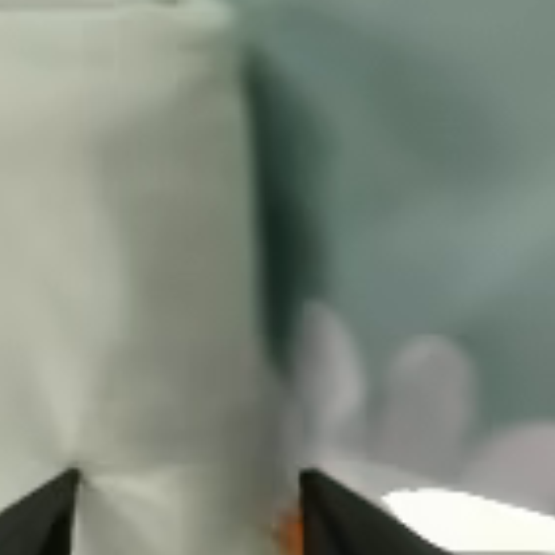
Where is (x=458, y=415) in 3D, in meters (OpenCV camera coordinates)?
(0.029, 0.023, 0.150)

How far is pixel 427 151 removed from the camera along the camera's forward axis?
0.433 feet

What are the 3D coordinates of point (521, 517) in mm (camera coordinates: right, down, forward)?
(40, 40, 153)

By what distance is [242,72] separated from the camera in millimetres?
148

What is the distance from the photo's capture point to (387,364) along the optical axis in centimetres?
15.5

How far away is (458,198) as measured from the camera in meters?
0.132

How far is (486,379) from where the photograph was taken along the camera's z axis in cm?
14.3

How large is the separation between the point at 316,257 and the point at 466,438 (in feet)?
0.127

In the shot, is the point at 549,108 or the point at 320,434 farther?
the point at 320,434

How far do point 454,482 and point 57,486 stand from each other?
0.076 metres

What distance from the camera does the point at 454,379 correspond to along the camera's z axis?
0.147 m

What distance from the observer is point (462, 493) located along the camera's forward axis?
0.519ft

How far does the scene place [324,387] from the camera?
0.167 m

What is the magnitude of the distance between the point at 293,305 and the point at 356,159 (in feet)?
0.110

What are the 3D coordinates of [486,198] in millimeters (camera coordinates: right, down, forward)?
(28, -11, 128)

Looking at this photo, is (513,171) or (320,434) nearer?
(513,171)

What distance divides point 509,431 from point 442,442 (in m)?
0.014

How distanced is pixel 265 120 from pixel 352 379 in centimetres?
4.8

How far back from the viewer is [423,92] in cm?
12.7
